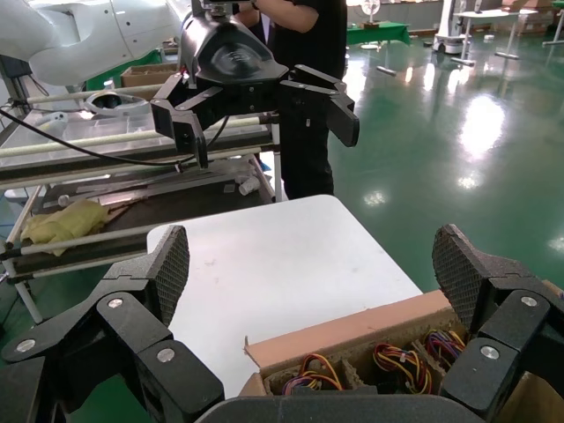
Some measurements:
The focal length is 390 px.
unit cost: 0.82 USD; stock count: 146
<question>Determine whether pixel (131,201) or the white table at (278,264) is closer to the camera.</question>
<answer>the white table at (278,264)</answer>
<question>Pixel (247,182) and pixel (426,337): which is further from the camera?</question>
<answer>pixel (247,182)</answer>
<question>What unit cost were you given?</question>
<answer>0.82 USD</answer>
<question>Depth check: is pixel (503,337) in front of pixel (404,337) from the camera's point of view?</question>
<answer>yes</answer>
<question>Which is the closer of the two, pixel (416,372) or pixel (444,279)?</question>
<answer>pixel (444,279)</answer>
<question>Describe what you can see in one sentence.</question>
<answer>My black gripper fingers frame a white tabletop and an open cardboard box holding bundles of colourful wires, with another robot gripper, a cart and a person in dark clothes beyond, on a shiny green floor.</answer>
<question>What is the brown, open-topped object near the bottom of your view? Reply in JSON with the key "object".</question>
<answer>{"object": "cardboard box"}</answer>
